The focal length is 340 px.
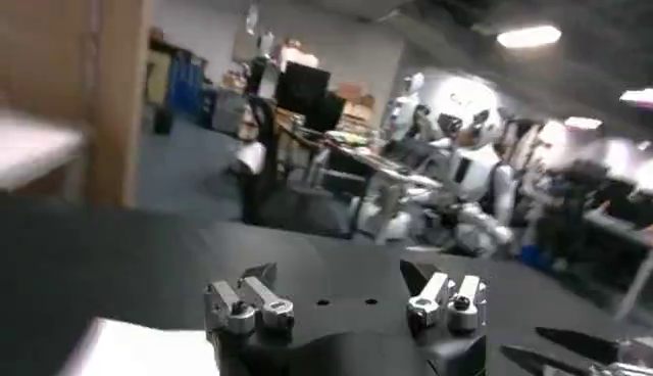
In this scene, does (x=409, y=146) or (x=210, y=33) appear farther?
(x=210, y=33)

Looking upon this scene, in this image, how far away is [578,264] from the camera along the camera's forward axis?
366.6 cm

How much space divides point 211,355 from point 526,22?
7245mm

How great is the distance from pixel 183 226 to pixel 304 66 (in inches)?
83.83

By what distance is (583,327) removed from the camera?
0.611 metres

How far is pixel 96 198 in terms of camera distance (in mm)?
1058

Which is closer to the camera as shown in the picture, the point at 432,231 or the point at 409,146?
the point at 409,146

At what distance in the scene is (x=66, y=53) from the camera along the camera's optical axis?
111.0 centimetres

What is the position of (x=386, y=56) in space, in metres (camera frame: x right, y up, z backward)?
(1.250, 2.646, -6.760)

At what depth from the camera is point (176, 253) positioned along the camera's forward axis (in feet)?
1.553

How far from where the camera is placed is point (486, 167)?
2205mm

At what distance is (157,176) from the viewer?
10.832 feet

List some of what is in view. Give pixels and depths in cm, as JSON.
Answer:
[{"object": "shirt", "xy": [128, 349], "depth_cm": 30.0}]

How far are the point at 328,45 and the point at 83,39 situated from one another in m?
6.076

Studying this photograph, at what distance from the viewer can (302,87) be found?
2.490 m

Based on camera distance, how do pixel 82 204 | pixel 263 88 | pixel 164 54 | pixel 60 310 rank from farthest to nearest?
pixel 164 54 > pixel 263 88 > pixel 82 204 > pixel 60 310

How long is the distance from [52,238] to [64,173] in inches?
29.20

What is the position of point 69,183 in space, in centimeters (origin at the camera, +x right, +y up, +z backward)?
(-78.8, 1.5, -103.5)
